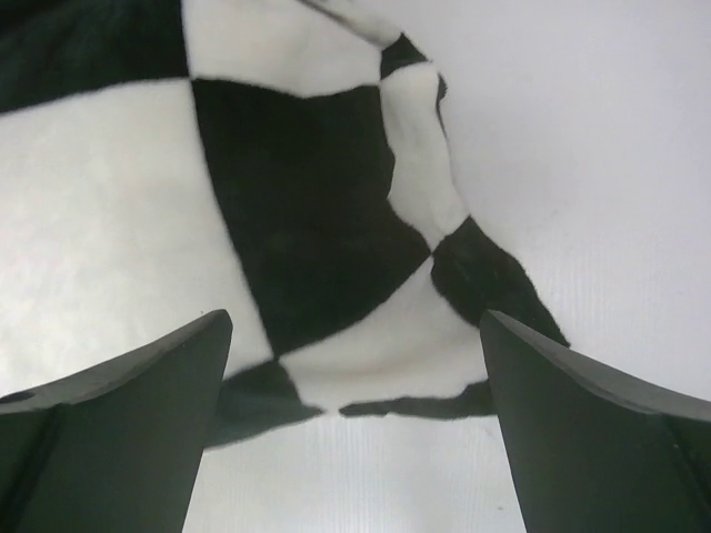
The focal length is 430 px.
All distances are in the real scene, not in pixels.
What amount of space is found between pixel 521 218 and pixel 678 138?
14.6 cm

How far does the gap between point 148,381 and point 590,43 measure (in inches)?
16.65

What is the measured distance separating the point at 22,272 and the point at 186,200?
0.09 metres

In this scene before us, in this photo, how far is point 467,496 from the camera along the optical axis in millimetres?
394

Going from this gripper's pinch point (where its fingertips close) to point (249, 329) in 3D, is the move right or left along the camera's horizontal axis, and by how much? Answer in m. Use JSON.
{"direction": "left", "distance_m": 0.058}

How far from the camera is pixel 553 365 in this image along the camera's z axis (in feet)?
0.32

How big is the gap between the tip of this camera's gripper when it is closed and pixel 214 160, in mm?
129

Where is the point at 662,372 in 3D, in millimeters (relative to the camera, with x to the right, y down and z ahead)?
(268, 88, 376)

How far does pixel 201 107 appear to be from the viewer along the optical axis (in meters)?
0.22

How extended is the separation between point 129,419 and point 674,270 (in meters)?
0.43

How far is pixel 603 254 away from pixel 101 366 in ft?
1.28

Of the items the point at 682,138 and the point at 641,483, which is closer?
the point at 641,483

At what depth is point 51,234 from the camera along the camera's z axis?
21.3cm

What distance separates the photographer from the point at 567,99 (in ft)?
1.21

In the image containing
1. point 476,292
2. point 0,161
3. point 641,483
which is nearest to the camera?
point 641,483

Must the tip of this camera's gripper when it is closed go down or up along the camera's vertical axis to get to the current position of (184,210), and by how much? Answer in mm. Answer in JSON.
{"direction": "up", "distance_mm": 49}

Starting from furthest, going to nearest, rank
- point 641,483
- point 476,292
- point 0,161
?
point 476,292 → point 0,161 → point 641,483

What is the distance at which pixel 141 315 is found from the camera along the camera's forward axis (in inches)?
8.68

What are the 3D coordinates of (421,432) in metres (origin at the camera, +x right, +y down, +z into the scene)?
(0.059, 0.145, 0.392)

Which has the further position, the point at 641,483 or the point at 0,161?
the point at 0,161

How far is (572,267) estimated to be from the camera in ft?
1.23

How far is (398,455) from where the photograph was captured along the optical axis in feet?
1.29

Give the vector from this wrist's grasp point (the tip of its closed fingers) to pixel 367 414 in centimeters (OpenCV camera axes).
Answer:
(1.1, 11.2, 24.5)

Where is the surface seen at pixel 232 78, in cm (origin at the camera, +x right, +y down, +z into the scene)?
(-6.7, -10.4, 23.1)

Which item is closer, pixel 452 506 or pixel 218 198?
pixel 218 198

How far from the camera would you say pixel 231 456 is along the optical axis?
0.41 metres
